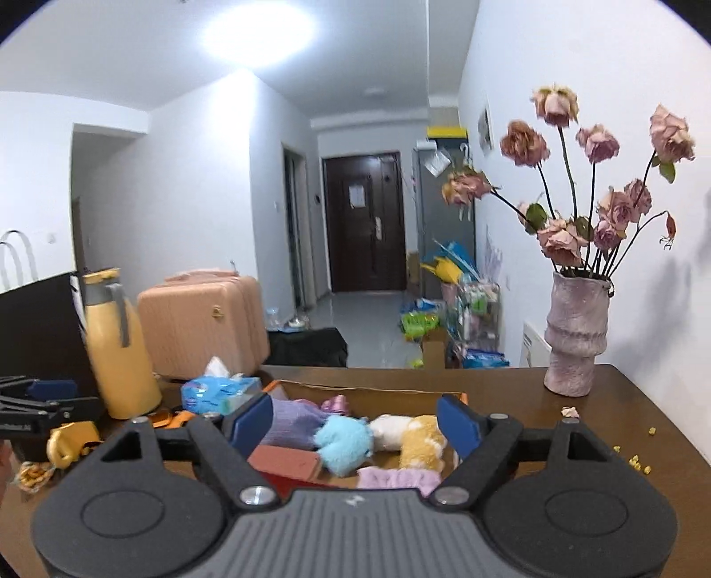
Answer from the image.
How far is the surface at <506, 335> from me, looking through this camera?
around 1.87 m
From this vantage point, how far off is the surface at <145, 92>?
around 2.16 m
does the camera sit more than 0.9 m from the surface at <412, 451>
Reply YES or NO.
NO
